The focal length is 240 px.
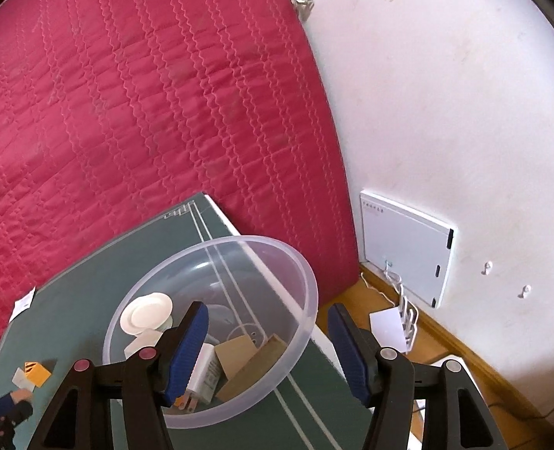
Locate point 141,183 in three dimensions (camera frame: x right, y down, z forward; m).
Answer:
(-0.371, -0.122, 0.581)

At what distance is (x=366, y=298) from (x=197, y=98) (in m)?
1.035

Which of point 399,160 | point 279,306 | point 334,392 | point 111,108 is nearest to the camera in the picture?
point 334,392

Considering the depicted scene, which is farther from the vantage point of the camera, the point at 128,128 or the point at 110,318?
the point at 128,128

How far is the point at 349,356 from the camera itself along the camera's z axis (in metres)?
0.078

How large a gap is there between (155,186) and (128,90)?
0.965ft

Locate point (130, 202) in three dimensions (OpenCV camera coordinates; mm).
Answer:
(-408, -71, 579)

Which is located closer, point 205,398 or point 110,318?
point 205,398

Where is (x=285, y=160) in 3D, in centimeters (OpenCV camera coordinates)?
(2.7, -20.6, 74.1)

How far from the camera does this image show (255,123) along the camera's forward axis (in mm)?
666

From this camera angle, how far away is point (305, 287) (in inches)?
7.57

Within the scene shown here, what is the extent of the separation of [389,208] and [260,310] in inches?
26.30

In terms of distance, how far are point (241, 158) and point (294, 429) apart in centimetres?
66.7

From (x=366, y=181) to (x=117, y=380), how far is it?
34.31 inches

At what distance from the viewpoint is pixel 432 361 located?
65.0 cm

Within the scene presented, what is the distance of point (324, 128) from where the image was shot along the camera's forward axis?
771 millimetres

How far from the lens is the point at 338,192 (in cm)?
88.1

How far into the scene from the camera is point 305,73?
676 mm

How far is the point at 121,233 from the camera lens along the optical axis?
23.03 inches

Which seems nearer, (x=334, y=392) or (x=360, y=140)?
(x=334, y=392)

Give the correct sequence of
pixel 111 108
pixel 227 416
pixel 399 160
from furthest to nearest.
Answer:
pixel 399 160 → pixel 111 108 → pixel 227 416

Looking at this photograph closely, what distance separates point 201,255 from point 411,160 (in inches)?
23.92

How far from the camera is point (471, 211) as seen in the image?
459 mm
